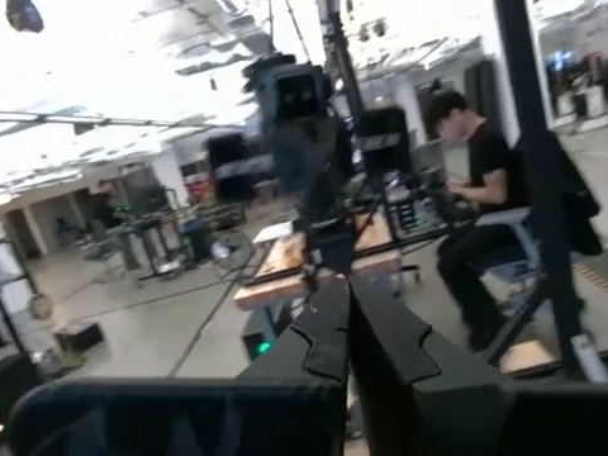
Prompt: Looking at this photo, what's the depth of the point at (x=421, y=48)? (in meters)
Response: About 4.74 meters.

Prompt: Looking at this photo, what's the depth of the point at (x=58, y=271)? (in meters)
Response: About 5.29 meters.

Prompt: Looking at this photo, what's the depth of the point at (x=360, y=142)? (in meters)
Response: About 0.39 meters.

Prompt: Looking at this photo, what's the depth of the point at (x=590, y=80)? (in meters)
Response: About 5.05 meters.

Prompt: Looking at this photo, what's the depth of the point at (x=134, y=186)? (in meters)
Response: About 5.31 meters.

